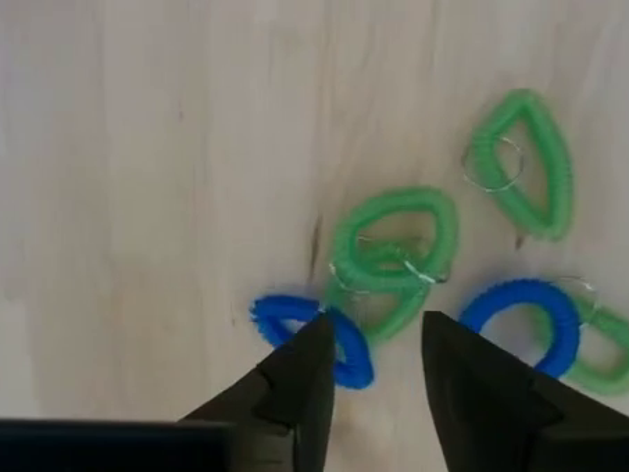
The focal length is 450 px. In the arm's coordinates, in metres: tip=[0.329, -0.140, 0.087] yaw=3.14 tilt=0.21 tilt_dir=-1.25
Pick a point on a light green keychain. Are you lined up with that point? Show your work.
Light green keychain: pixel (396, 243)
Going straight down, the gripper lands at: (361, 273)
Offset right in the picture ~ 0.015 m
Offset up in the picture ~ 0.012 m
Picture right, in the arm's axes = (cos(yaw), sin(yaw)) = (cos(3.14), sin(3.14)) = (-1.000, 0.002)
Picture up, in the arm's axes = (-sin(yaw), cos(yaw)) = (-0.002, -1.000)
Move = offset right * picture right + offset up * picture up = 0.015 * (-1.000, 0.002) + 0.012 * (-0.002, -1.000) = (-0.015, -0.012) m
New position = tip + move = (0.329, -0.140) + (-0.015, -0.012) = (0.314, -0.152) m
Length of the move = sqrt((-0.015)**2 + (-0.012)**2) = 0.019 m
Lined up (within 0.02 m)? 0.019 < 0.02, so yes
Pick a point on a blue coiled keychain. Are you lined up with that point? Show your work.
Blue coiled keychain: pixel (351, 347)
Going straight down, the gripper lands at: (361, 273)
Offset right in the picture ~ -0.004 m
Offset up in the picture ~ -0.031 m
Picture right, in the arm's axes = (cos(yaw), sin(yaw)) = (cos(3.14), sin(3.14)) = (-1.000, 0.002)
Picture up, in the arm's axes = (-sin(yaw), cos(yaw)) = (-0.002, -1.000)
Move = offset right * picture right + offset up * picture up = -0.004 * (-1.000, 0.002) + (-0.031) * (-0.002, -1.000) = (0.004, 0.031) m
New position = tip + move = (0.329, -0.140) + (0.004, 0.031) = (0.333, -0.109) m
Length of the move = sqrt(0.004**2 + 0.031**2) = 0.031 m
Lined up (within 0.02 m)? 0.031 >= 0.02, so no
